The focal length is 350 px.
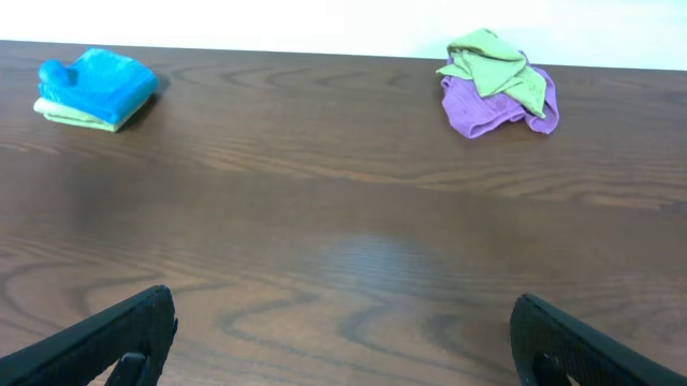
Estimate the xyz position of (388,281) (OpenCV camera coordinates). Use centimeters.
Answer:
(5.7, 10.8, 41.8)

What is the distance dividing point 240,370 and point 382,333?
15.5cm

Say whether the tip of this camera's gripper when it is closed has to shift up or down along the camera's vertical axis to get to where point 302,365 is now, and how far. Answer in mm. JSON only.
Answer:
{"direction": "down", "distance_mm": 148}

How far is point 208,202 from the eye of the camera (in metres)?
0.504

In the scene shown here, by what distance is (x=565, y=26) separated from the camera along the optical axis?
2.132 ft

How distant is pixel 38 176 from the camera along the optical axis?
0.551 m

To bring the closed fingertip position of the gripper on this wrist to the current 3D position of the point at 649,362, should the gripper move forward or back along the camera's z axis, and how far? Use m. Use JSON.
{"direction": "back", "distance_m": 0.033}

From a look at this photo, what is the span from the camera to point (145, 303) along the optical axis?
8.2 centimetres

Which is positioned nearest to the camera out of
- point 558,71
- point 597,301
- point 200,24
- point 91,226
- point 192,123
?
point 597,301

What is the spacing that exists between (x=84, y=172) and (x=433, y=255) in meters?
0.550

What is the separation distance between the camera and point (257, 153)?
0.562 m

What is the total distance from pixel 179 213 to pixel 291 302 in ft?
0.705

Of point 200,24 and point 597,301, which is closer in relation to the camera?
point 597,301

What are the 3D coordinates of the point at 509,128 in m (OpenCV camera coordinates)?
(0.279, -0.105, 0.574)

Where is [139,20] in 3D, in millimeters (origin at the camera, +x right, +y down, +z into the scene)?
(-448, -379, 767)

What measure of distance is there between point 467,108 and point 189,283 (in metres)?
0.486

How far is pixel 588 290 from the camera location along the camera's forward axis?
40.0 cm

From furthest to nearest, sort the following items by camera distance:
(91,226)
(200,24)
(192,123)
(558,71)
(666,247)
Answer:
(200,24)
(558,71)
(192,123)
(91,226)
(666,247)

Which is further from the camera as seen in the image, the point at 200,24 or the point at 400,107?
the point at 200,24

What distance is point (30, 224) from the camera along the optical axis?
49.1 centimetres

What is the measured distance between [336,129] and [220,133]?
199 mm

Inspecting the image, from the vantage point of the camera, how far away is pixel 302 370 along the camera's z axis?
361 millimetres

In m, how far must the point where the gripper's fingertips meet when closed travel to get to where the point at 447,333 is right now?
0.328

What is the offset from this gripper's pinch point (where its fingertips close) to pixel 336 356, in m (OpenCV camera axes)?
(-0.004, 0.140, 0.273)

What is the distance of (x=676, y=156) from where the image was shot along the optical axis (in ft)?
1.710

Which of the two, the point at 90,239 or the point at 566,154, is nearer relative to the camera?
the point at 90,239

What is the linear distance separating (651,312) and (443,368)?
243 millimetres
